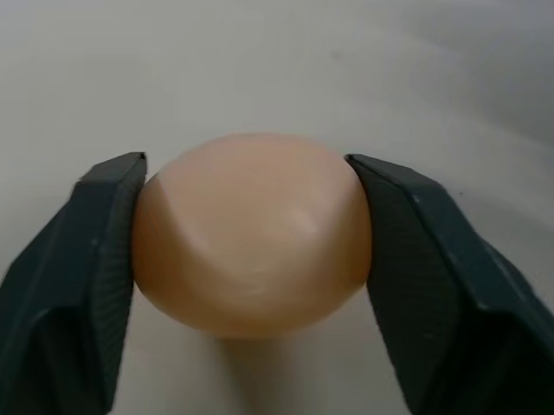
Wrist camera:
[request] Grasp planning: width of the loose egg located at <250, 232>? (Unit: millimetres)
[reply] I'd put it at 43 mm.
